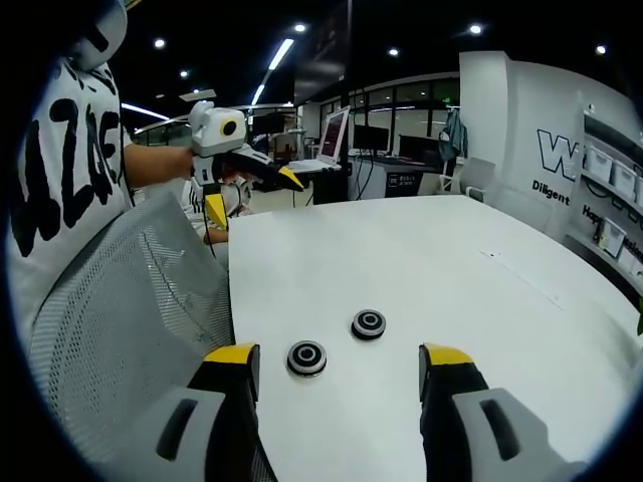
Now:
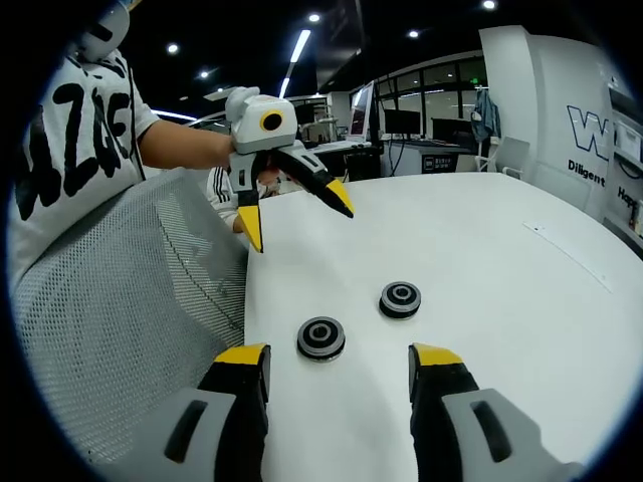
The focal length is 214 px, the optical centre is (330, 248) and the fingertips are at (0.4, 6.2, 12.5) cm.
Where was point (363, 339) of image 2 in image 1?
[340, 358]
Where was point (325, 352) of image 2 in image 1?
[311, 370]
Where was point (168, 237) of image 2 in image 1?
[159, 264]
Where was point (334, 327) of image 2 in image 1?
[317, 350]
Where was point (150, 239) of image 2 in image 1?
[141, 266]
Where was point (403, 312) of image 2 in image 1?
[371, 335]
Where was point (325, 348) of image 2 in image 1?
[311, 367]
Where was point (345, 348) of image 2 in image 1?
[326, 366]
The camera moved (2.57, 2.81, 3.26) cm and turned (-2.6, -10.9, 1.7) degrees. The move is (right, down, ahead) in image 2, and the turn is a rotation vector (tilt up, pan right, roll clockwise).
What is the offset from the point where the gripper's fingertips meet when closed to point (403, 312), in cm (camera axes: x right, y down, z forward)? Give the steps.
In image 1: (371, 335)
Lens distortion: too large to triangulate
Estimated depth: about 19.6 cm
Right of the camera: about 7.2 cm
Down from the camera: about 6.4 cm
From the fingertips = (right, down, depth) - fingertips = (7.2, 6.4, 19.6) - (0.4, 6.2, 12.5) = (6.8, 0.2, 7.1) cm
Between the fingers? no
